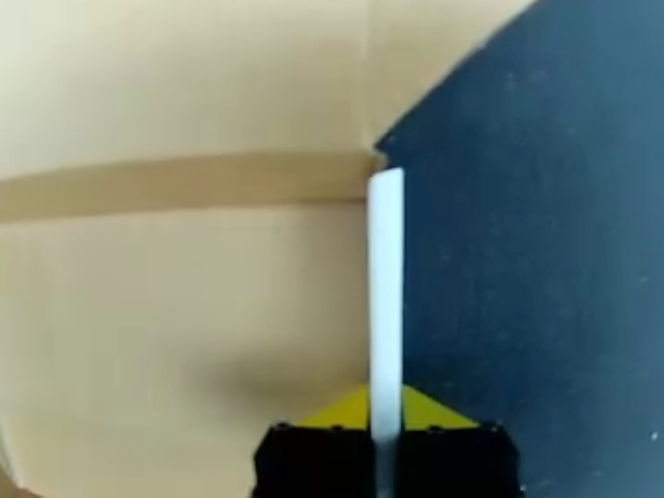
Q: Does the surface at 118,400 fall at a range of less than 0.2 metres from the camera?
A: Yes.
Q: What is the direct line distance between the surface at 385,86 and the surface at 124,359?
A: Roughly 0.123 metres.
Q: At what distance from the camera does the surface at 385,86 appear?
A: Roughly 0.106 metres.
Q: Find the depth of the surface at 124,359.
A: Roughly 0.119 metres.
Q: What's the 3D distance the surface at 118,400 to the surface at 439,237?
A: Roughly 0.125 metres.
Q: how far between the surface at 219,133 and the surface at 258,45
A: Roughly 0.029 metres.
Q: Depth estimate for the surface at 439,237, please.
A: Roughly 0.110 metres.
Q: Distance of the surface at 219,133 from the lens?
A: Roughly 0.106 metres.
